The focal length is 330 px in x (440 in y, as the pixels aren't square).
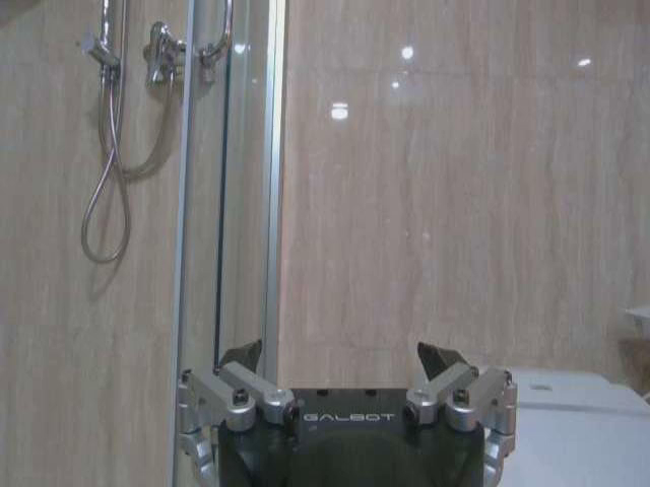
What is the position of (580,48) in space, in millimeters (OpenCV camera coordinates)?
(734, -439, 935)

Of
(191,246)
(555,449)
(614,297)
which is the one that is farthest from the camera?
(614,297)

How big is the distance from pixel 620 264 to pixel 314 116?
3.012 feet

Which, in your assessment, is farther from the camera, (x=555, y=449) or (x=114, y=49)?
(x=114, y=49)

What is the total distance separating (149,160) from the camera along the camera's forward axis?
941mm

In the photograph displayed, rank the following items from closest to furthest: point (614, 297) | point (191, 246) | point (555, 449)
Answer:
point (191, 246), point (555, 449), point (614, 297)

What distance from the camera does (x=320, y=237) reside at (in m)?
0.972

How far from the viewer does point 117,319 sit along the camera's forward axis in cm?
93.1

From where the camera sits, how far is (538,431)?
2.139ft

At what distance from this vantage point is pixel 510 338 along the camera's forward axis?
2.969 ft

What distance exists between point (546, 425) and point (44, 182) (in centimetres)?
136.3

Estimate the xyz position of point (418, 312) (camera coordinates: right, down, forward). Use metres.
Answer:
(0.260, 0.131, 0.924)

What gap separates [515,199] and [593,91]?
0.348 meters

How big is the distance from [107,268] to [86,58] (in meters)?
0.462

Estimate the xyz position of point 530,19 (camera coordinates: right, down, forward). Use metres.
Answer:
(0.589, -0.499, 0.933)

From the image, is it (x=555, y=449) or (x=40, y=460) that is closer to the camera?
(x=555, y=449)

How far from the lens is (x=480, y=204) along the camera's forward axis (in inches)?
36.70

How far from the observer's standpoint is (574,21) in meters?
0.935

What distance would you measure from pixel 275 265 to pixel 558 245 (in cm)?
80.1

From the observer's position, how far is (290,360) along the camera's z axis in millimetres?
944

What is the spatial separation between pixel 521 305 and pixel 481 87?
0.477 metres

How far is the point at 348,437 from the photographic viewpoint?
0.122m
